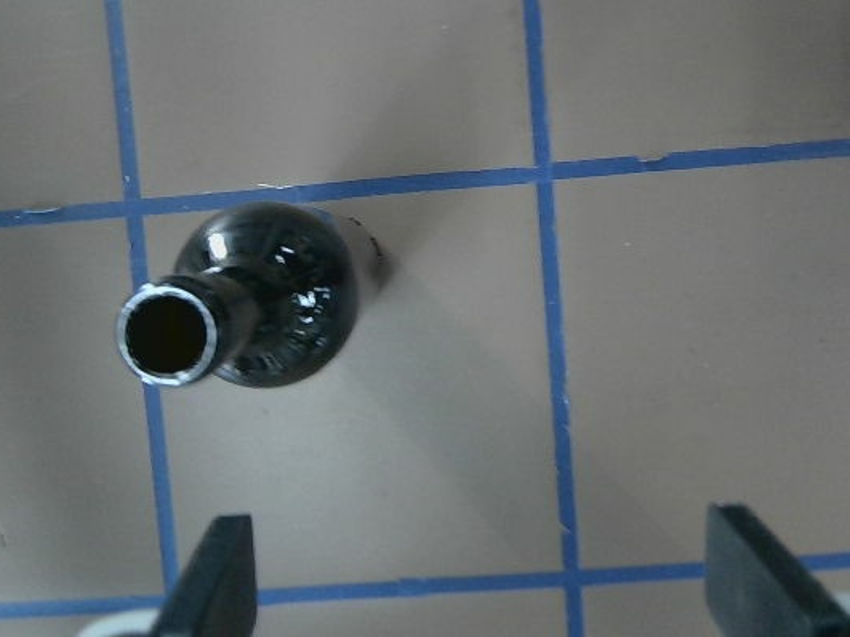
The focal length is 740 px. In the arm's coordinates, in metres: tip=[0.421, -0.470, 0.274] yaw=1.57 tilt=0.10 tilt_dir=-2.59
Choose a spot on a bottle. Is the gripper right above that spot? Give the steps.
Bottle: at (258, 304)
Where the gripper would land: (467, 348)
Gap right in the picture ≈ -0.065 m
Gap up in the picture ≈ 0.044 m
Picture right, in the arm's axes = (cos(yaw), sin(yaw)) = (cos(1.57), sin(1.57)) = (0.001, 1.000)
Picture up, in the arm's axes = (-sin(yaw), cos(yaw)) = (-1.000, 0.001)
Move = gap right × picture right + gap up × picture up = -0.065 × (0.001, 1.000) + 0.044 × (-1.000, 0.001) = (-0.044, -0.065) m
Target = tip + move = (0.421, -0.470) + (-0.044, -0.065) = (0.377, -0.535) m
Length of the move = √((-0.044)² + (-0.065)²) = 0.078 m
Lined up (within 0.02 m)? 0.078 ≥ 0.02, so no
